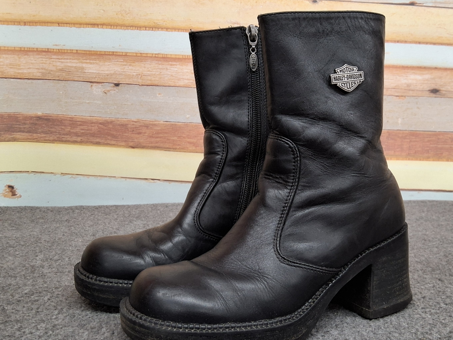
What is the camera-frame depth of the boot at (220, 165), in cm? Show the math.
Edge pixels: (253, 26), (116, 306)
Physical size across the view ≈ 31.3 cm
Size in the image = √((253 − 116)² + (306 − 26)²) = 312 px
Focal length ≈ 420 px
Depth = focal length × physical size / size in the image = 420 × 31.3 / 312 = 42.1 cm
